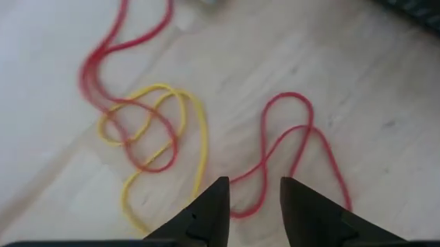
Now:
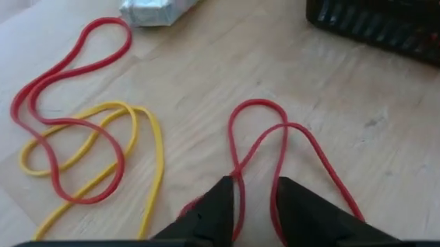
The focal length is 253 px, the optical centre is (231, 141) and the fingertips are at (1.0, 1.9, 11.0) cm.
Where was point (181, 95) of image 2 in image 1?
[221, 77]
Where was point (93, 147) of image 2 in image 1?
[152, 124]
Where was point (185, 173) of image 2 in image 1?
[225, 153]
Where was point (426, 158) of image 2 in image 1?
[428, 158]
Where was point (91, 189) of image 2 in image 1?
[155, 160]
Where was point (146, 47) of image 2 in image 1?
[188, 16]
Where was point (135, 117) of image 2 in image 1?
[181, 101]
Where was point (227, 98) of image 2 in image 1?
[264, 83]
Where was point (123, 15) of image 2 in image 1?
out of view
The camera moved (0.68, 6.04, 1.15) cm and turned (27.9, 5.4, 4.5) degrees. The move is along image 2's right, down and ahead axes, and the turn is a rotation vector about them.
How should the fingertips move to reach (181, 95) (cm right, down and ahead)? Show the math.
In image 1: (221, 77)
Lens distortion: small
Corrected for the turn = (221, 77) rotated by (-27.9, -5.4, -4.5) degrees = (196, 205)
Disparity in y = 205 - 95 = 110 px
Pixels from centre = 205 - 141 = 64 px
Depth = (focal length × move down - pixels from centre × move ahead) / disparity = (253 × 6.04 - 64 × 1.15) / 110 = (1528.12 - 73.6) / 110 = 1454.52 / 110 = 13.2 cm
Right of the camera = (x - centre x) × depth / focal length = (181 - 231) × 13.2 / 253 = -2.6 cm
Down from the camera = (y - centre y) × depth / focal length = (95 - 141) × 13.2 / 253 = -2.4 cm
Offset = (right, down, depth) - fingertips = (-2.6, -2.4, 13.2) - (1.0, 1.9, 11.0) = (-3.6, -4.3, 2.2) cm
Would the fingertips close on that exact spot? no
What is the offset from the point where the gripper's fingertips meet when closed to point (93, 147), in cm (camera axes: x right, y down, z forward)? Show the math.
In image 1: (152, 124)
Lens distortion: small
Corrected for the turn = (152, 124) rotated by (-27.9, -5.4, -4.5) degrees = (119, 264)
Disparity in y = 264 - 147 = 117 px
Pixels from centre = 264 - 141 = 123 px
Depth = (focal length × move down - pixels from centre × move ahead) / disparity = (253 × 6.04 - 123 × 1.15) / 117 = (1528.12 - 141.45) / 117 = 1386.67 / 117 = 11.9 cm
Right of the camera = (x - centre x) × depth / focal length = (93 - 231) × 11.9 / 253 = -6.5 cm
Down from the camera = (y - centre y) × depth / focal length = (147 - 141) × 11.9 / 253 = 0.3 cm
Offset = (right, down, depth) - fingertips = (-6.5, 0.3, 11.9) - (1.0, 1.9, 11.0) = (-7.5, -1.6, 0.9) cm
Would the fingertips close on that exact spot? no
